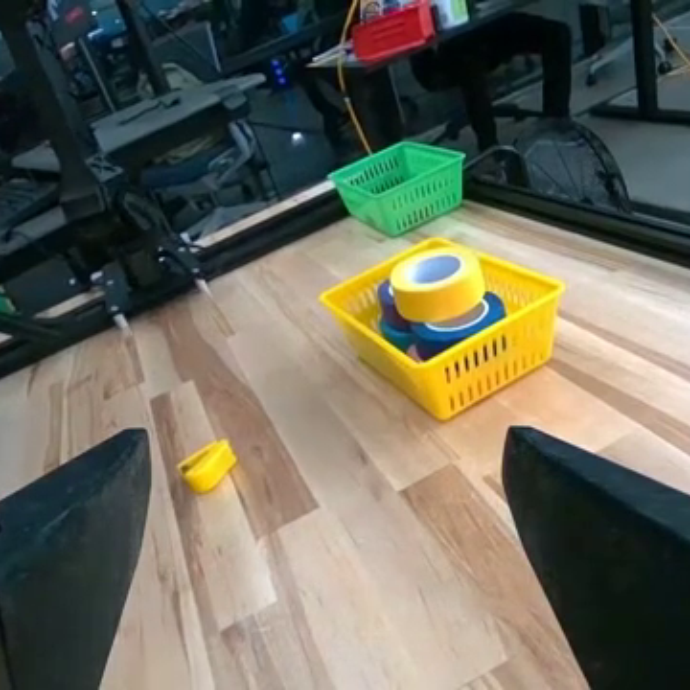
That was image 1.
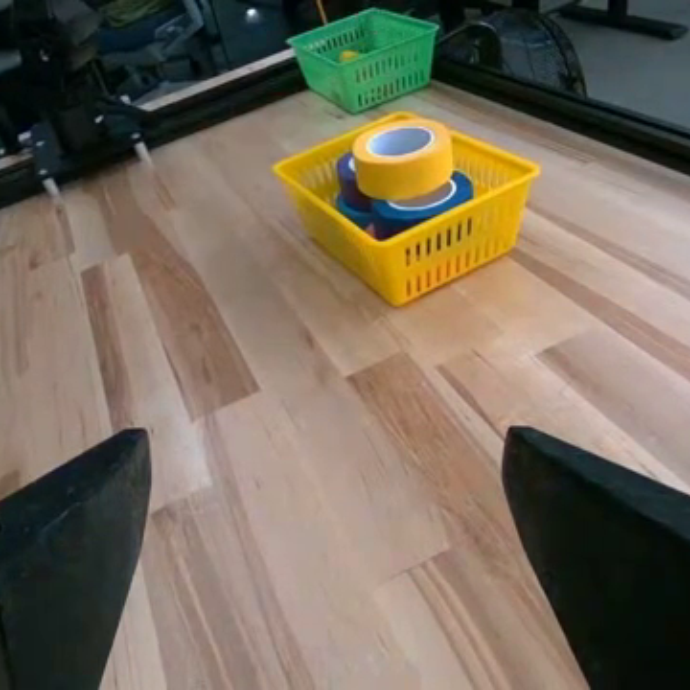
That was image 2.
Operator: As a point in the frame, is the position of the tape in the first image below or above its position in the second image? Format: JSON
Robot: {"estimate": "below"}
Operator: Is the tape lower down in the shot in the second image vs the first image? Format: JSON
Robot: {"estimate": "no"}
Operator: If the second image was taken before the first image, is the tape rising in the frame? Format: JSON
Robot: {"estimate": "no"}
